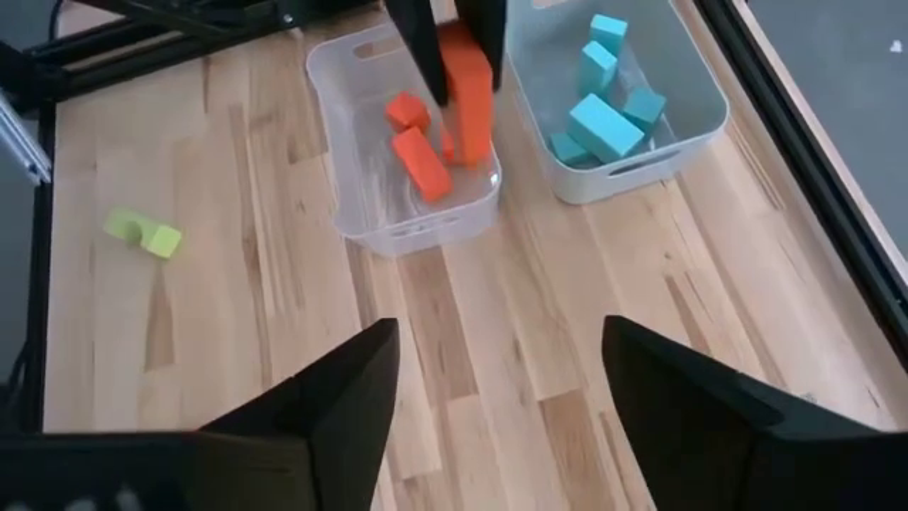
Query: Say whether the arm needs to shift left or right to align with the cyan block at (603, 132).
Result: Right.
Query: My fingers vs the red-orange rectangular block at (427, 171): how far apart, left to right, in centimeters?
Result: Left by 4.4 centimeters.
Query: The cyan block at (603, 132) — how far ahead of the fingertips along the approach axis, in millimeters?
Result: 309 millimeters.
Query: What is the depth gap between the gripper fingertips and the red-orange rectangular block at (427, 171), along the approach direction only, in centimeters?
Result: 32.2 centimeters.
